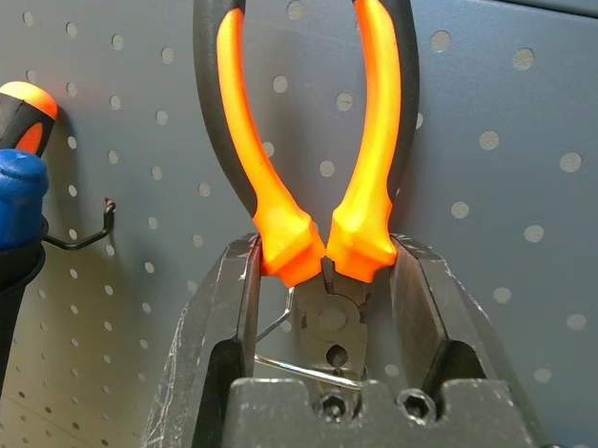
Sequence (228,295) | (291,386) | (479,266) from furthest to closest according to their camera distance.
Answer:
(479,266)
(228,295)
(291,386)

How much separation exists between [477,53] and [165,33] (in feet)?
0.376

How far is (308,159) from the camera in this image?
14.3 centimetres

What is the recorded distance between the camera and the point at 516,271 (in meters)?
0.129

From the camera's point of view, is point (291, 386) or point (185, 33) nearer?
point (291, 386)

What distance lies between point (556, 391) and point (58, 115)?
240mm

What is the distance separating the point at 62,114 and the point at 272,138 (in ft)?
0.354

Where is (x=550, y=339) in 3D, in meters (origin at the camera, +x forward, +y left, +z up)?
(0.132, -0.088, -0.041)

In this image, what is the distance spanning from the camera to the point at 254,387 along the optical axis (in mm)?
70

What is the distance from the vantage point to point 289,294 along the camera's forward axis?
0.529 feet

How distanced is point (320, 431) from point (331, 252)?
74mm

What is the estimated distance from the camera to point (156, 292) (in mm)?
189

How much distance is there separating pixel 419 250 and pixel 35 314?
23.1 centimetres

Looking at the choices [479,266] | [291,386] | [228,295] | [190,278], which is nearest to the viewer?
[291,386]

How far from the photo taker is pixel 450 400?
0.229 feet

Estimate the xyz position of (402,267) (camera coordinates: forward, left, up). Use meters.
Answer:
(0.125, -0.034, -0.014)

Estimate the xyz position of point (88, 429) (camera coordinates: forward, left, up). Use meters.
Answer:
(0.247, 0.141, -0.137)

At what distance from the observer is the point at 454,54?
117 mm

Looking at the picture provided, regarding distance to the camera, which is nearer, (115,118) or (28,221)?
(28,221)

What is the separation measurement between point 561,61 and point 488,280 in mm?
72

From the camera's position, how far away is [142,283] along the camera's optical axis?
0.625 feet

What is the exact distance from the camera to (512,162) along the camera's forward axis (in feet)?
0.394

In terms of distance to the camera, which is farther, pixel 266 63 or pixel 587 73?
pixel 266 63
